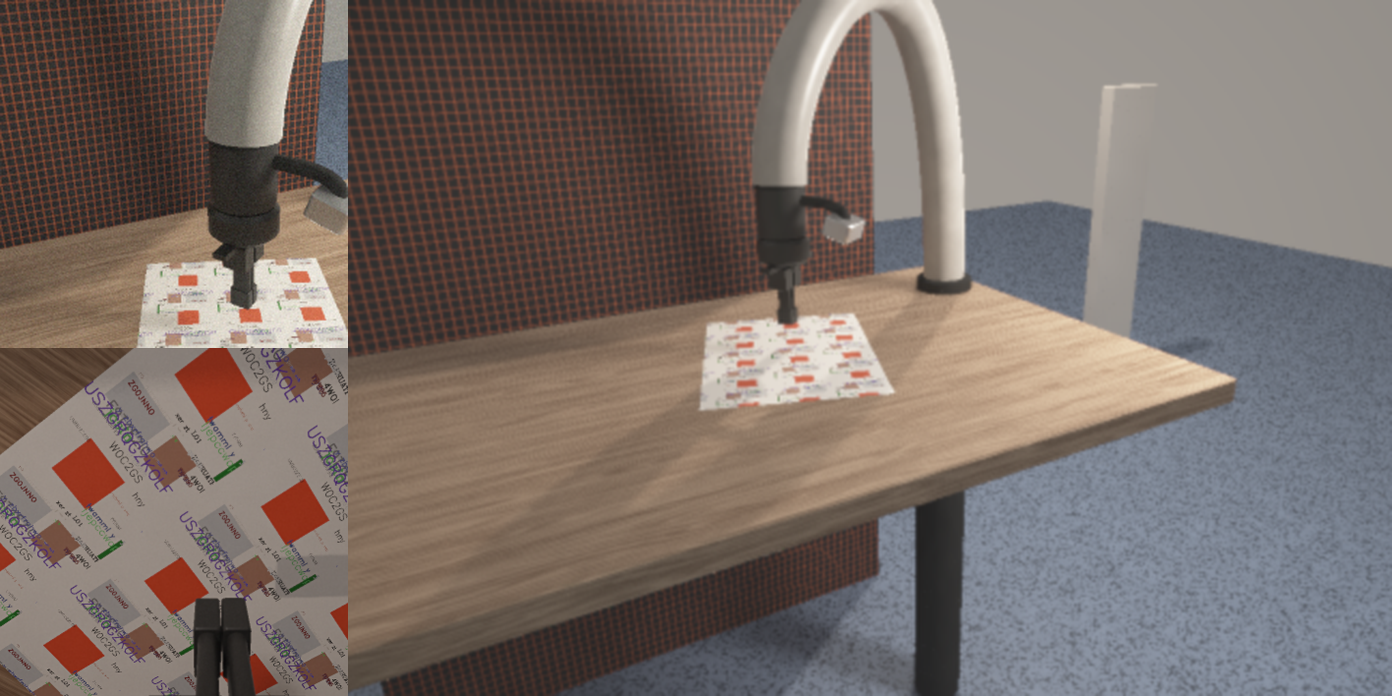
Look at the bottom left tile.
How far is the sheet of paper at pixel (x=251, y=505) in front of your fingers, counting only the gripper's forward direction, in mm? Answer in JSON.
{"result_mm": 32}
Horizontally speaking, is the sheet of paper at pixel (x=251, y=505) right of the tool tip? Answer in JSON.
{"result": true}
